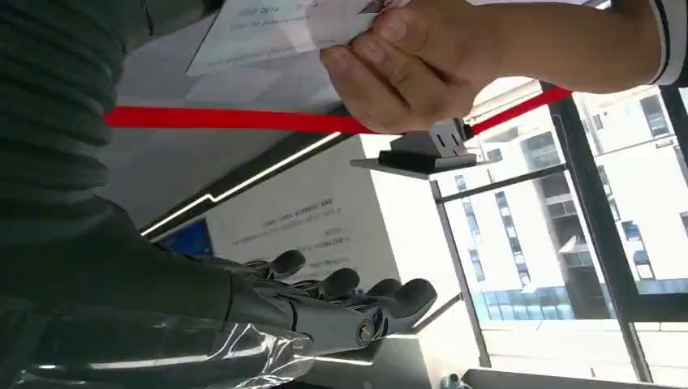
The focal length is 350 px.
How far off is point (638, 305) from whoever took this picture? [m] 2.638 m
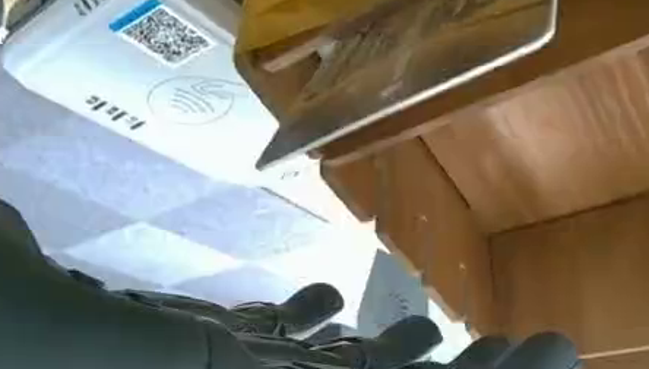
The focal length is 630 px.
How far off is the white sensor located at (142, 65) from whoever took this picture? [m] 0.220 m
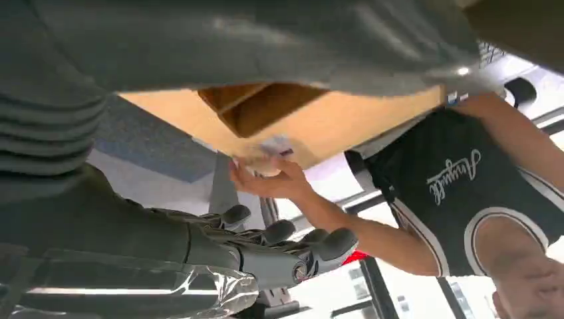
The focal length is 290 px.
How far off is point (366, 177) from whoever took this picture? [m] 1.076 m
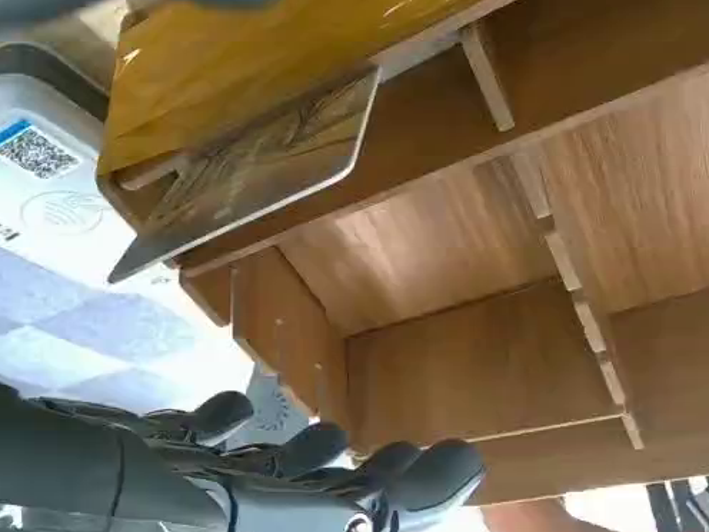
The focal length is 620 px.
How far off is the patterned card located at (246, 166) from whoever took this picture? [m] 0.125 m
